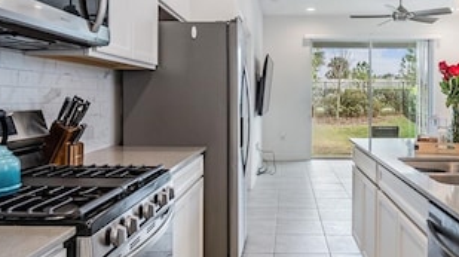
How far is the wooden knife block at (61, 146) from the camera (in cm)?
199.8
